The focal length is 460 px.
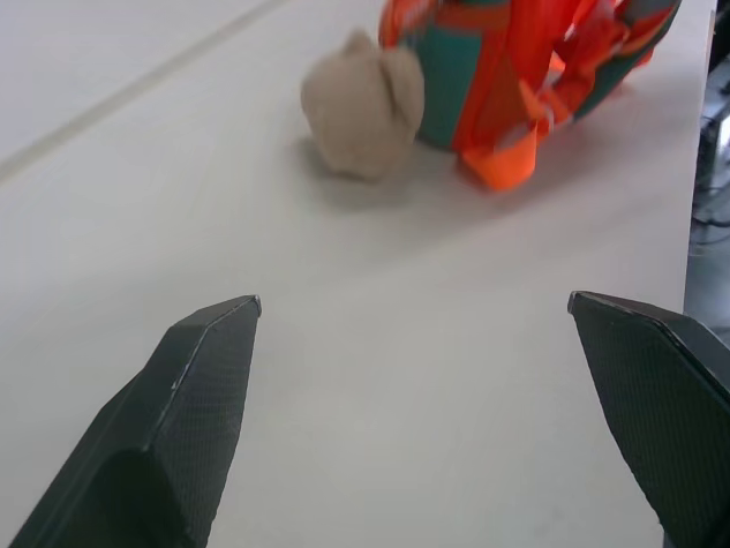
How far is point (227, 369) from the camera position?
3.20 inches

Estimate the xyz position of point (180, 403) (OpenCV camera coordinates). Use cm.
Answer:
(-2.6, 1.8, 6.3)

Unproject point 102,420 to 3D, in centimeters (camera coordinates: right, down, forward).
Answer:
(-3.6, 2.0, 6.1)

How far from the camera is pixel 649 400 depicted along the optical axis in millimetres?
74

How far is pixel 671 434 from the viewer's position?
0.069 meters

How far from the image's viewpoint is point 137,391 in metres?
0.063

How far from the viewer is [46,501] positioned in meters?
0.055

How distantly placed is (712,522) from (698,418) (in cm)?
1.6

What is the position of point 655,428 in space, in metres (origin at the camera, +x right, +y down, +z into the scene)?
(0.047, 0.025, 0.073)

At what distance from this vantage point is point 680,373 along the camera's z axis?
68 mm

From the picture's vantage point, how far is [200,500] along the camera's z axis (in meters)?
0.066

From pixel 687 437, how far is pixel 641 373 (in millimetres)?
13

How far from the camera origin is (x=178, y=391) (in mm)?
63

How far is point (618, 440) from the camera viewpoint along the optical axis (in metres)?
0.083
